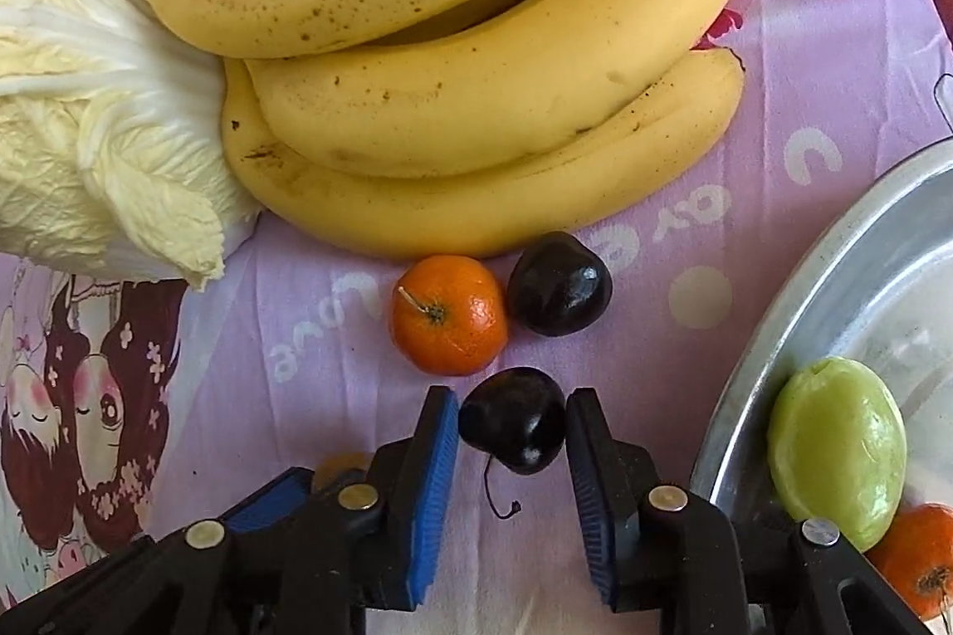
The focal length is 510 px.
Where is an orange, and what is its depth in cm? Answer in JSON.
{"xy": [447, 305], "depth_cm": 14.2}
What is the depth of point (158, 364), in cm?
20.6
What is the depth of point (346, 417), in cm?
16.9
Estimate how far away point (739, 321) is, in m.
0.137
